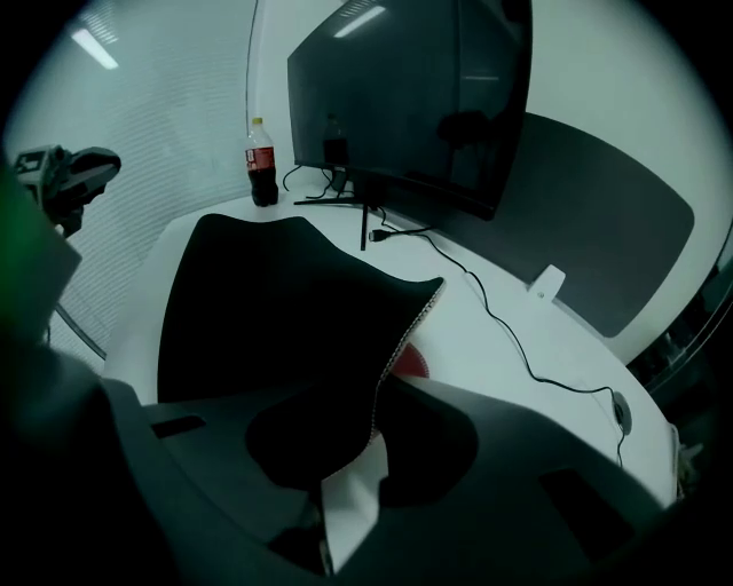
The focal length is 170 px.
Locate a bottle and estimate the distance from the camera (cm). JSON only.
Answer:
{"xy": [261, 161], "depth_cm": 35.9}

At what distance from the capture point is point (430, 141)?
16.4cm

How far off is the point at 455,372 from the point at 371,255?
0.197 metres

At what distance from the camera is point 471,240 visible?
0.297 m

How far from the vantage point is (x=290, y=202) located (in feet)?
1.566

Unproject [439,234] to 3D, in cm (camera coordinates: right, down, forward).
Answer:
(15.4, -12.0, 34.9)

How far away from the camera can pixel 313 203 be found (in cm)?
44.7

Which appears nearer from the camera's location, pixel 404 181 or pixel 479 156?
pixel 479 156

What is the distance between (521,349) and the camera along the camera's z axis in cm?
15.0

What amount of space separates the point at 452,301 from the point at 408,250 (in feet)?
0.408

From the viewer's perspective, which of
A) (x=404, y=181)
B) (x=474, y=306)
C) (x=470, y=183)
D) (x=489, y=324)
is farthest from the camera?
(x=404, y=181)

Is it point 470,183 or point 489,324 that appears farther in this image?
point 489,324

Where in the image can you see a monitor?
(401, 104)

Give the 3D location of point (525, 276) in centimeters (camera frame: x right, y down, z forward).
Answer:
(27.1, -2.2, 23.8)

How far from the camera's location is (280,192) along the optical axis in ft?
1.906

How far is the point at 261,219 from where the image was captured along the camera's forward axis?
0.373 m

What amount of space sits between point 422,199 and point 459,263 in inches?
6.71

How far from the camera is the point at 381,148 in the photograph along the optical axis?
0.222m

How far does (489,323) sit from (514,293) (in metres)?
0.101
